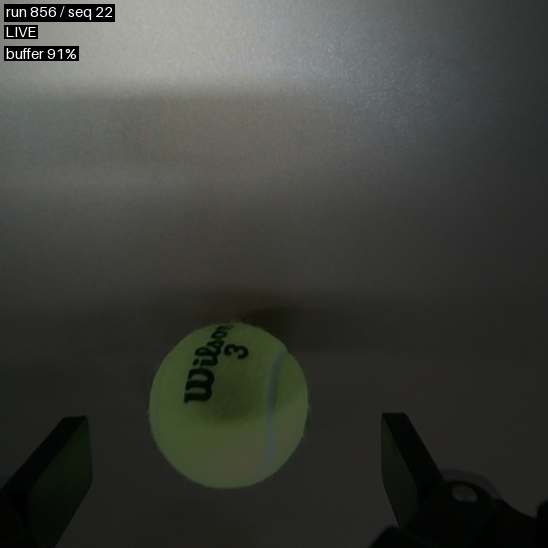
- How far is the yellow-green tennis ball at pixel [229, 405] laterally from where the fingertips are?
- Left 0.4 cm
